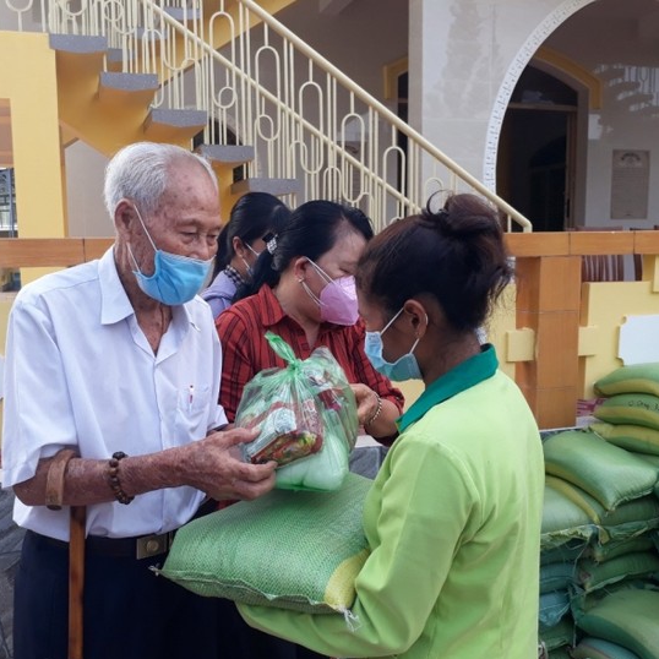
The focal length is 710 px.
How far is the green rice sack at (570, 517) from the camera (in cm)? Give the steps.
Edges: (547, 485), (547, 551)
True size ~ 23.5 cm
Size in pixels = 551 - 485 = 66 px
Depth = focal length * true size / size in pixels = 710 * 23.5 / 66 = 252.8 cm
